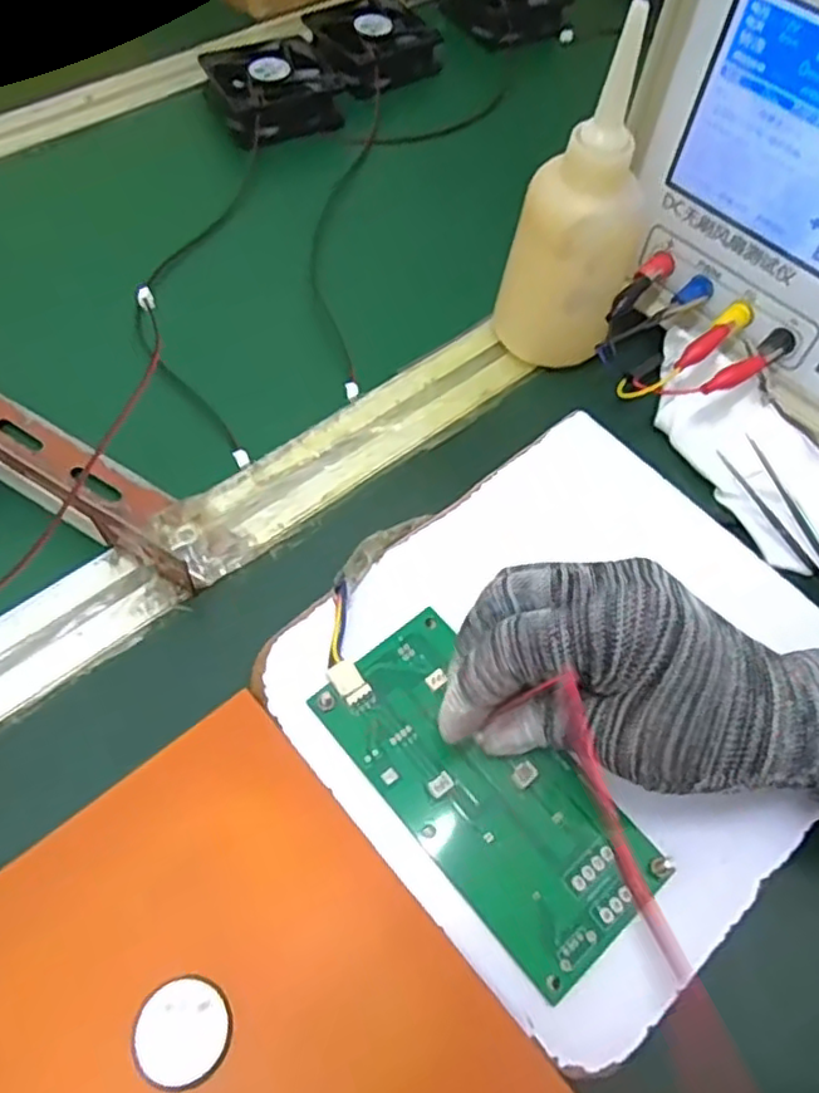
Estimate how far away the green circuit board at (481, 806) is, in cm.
28.5
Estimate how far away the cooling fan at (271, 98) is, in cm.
52.4
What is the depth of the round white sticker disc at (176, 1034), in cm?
23.7
